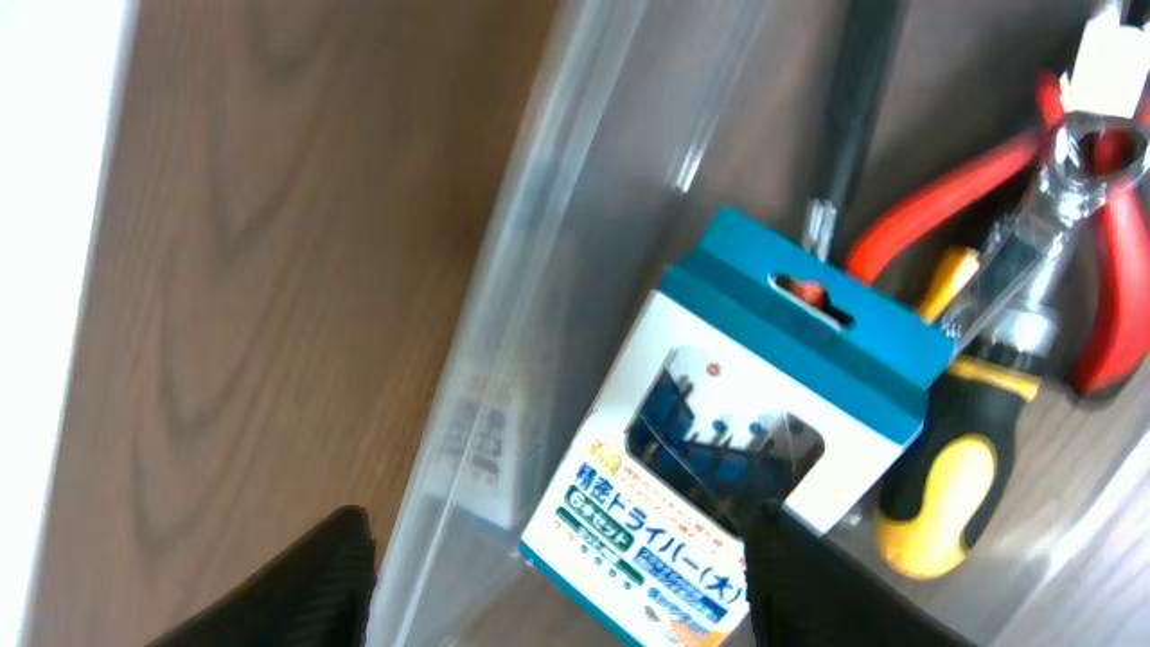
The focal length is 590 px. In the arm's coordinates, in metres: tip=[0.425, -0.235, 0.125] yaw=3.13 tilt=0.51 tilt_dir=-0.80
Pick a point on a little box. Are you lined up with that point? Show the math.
Little box: at (760, 405)
Spot straight below the gripper: (676, 417)
Gap right in the picture ≈ 0.023 m
Gap up in the picture ≈ 0.007 m
Picture right, in the arm's axes = (cos(yaw), sin(yaw)) = (cos(3.13), sin(3.13)) = (-1.000, 0.012)
Picture up, in the arm's axes = (-sin(yaw), cos(yaw)) = (-0.012, -1.000)
Move = gap right * picture right + gap up * picture up = 0.023 * (-1.000, 0.012) + 0.007 * (-0.012, -1.000) = (-0.023, -0.007) m
Target = tip + move = (0.425, -0.235) + (-0.023, -0.007) = (0.402, -0.242) m
Length of the move = sqrt((-0.023)^2 + (-0.007)^2) = 0.024 m
Lined up (within 0.02 m)? 0.024 >= 0.02, so no
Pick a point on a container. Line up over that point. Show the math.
Container: at (604, 205)
Spot straight below the gripper: (676, 417)
Gap right in the picture ≈ -0.041 m
Gap up in the picture ≈ 0.067 m
Picture right, in the arm's axes = (cos(yaw), sin(yaw)) = (cos(3.13), sin(3.13)) = (-1.000, 0.012)
Picture up, in the arm's axes = (-sin(yaw), cos(yaw)) = (-0.012, -1.000)
Move = gap right * picture right + gap up * picture up = -0.041 * (-1.000, 0.012) + 0.067 * (-0.012, -1.000) = (0.040, -0.067) m
Target = tip + move = (0.425, -0.235) + (0.040, -0.067) = (0.465, -0.302) m
Length of the move = sqrt(0.040^2 + (-0.067)^2) = 0.078 m
Lined up already (within 0.02 m)? 0.078 >= 0.02, so no
